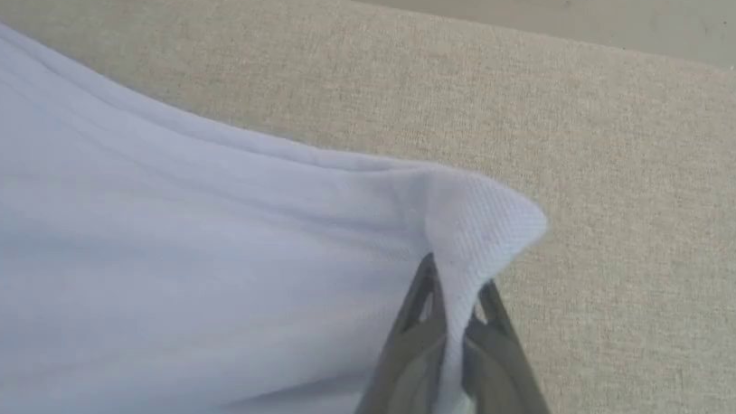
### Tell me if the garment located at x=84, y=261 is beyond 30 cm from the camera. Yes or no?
no

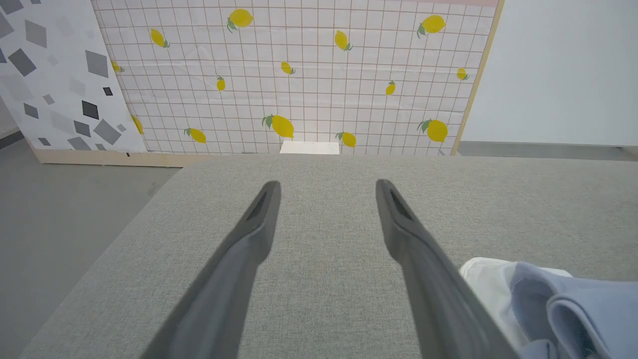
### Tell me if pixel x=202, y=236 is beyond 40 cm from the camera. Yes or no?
no

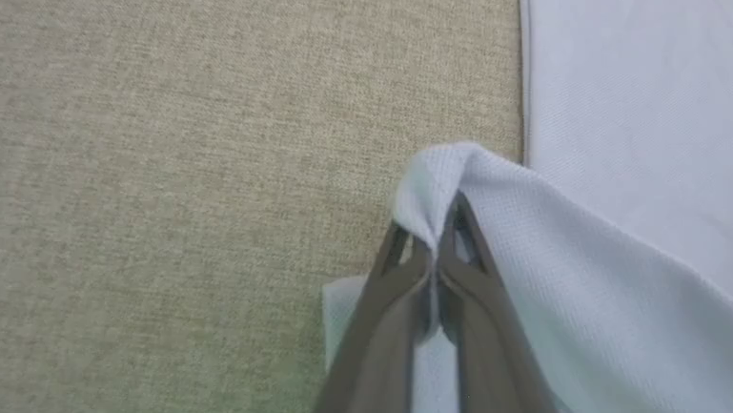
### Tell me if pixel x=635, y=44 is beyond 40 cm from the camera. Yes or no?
no

